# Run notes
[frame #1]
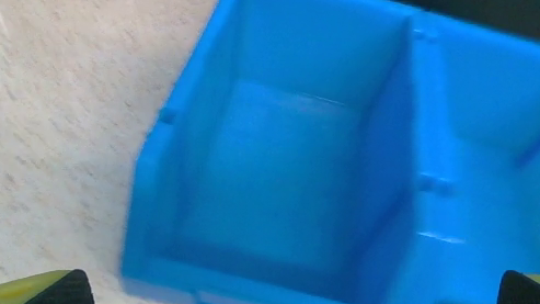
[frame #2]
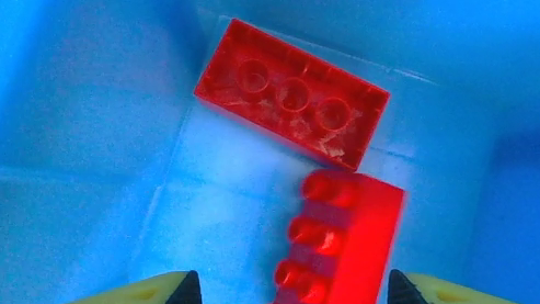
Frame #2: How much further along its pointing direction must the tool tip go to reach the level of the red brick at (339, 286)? Looking down the gripper's axis, the fingertips are behind the red brick at (339, 286) by 1.3 inches.
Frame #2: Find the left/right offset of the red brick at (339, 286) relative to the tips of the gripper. In the left-right direction, the red brick at (339, 286) is displaced from the claw by 0.6 inches right.
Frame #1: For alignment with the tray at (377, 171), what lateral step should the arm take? The left-right offset of the tray at (377, 171) with respect to the end effector is 2.3 inches right.
